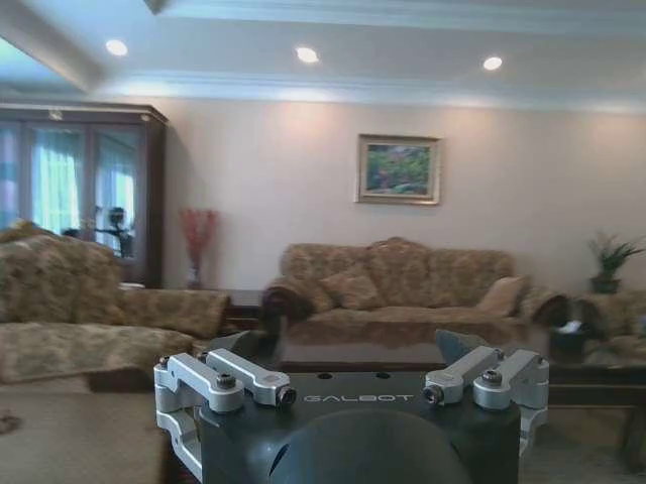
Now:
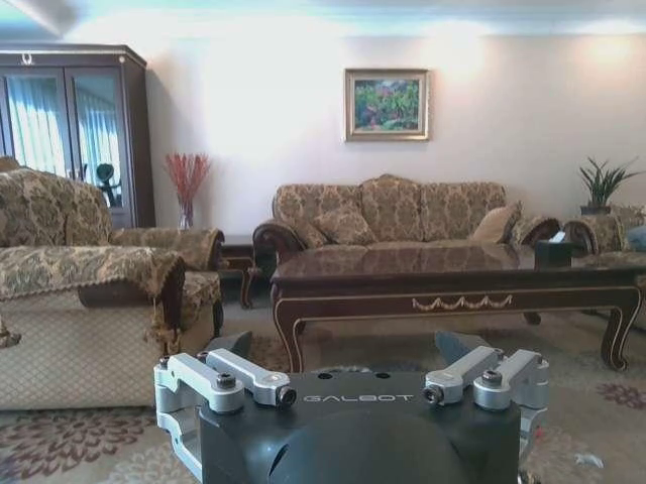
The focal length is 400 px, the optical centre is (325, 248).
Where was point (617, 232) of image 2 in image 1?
[628, 316]
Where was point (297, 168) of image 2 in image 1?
[307, 227]
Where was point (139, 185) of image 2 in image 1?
[151, 236]
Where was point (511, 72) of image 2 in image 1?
[520, 144]
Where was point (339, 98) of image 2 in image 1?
[352, 161]
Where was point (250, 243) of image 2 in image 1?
[258, 305]
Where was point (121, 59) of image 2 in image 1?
[145, 118]
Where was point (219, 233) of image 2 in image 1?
[227, 299]
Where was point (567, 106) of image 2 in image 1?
[575, 179]
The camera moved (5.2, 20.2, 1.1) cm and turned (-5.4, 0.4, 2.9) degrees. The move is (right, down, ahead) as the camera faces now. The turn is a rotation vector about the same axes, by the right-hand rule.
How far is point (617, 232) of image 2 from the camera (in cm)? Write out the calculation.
Same point in image 1: (628, 316)
Lens distortion: small
Without the rotation = (628, 316) rotated by (5.4, -0.4, -2.9) degrees = (623, 262)
Shift in y = 262 − 232 = 30 px
Pixels from centre = 262 − 248 = 14 px
Depth = (focal length × move down − pixels from centre × move ahead) ÷ shift = (400 × 20.2 − 14 × 1.1) ÷ 30 = (8080 − 15.4) ÷ 30 = 8064.6 ÷ 30 = 268.8 cm
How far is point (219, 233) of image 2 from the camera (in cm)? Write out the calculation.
Same point in image 1: (227, 299)
Lens distortion: small
Without the rotation = (227, 299) rotated by (5.4, -0.4, -2.9) degrees = (227, 266)
Shift in y = 266 − 233 = 33 px
Pixels from centre = 266 − 248 = 18 px
Depth = (focal length × move down − pixels from centre × move ahead) ÷ shift = (400 × 20.2 − 18 × 1.1) ÷ 33 = (8080 − 19.8) ÷ 33 = 8060.2 ÷ 33 = 244.2 cm
